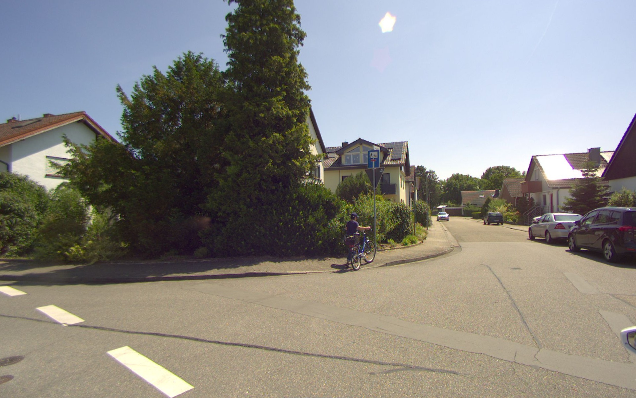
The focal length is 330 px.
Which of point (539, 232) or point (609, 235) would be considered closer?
point (609, 235)

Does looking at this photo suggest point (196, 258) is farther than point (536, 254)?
No

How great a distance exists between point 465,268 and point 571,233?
7341mm

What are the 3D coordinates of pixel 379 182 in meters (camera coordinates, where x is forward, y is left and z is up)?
(35.75, -6.44, 1.98)

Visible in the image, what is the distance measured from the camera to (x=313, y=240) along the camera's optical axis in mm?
10326

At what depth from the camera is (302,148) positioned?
10741mm

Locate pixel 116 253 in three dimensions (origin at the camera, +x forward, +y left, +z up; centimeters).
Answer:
(1034, 648, -160)

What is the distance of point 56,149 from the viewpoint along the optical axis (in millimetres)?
21947

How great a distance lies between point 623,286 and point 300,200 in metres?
7.83

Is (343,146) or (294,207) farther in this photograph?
(343,146)

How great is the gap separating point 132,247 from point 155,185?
2.46 m

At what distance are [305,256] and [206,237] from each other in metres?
3.08

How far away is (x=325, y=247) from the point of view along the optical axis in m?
10.6

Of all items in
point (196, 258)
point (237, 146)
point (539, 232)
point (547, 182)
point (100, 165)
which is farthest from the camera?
point (547, 182)

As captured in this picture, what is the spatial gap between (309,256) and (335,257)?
0.82 metres

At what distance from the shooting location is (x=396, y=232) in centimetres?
1533

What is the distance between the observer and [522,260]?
31.8ft

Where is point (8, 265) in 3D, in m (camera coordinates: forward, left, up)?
(9.67, 9.25, -1.83)

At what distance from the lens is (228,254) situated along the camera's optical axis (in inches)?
380

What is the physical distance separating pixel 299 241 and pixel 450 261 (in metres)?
4.55

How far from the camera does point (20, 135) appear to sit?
1958 cm

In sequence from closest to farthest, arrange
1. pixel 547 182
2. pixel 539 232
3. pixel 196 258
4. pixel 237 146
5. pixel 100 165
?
pixel 196 258 < pixel 237 146 < pixel 100 165 < pixel 539 232 < pixel 547 182

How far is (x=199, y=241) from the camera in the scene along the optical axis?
11.5m
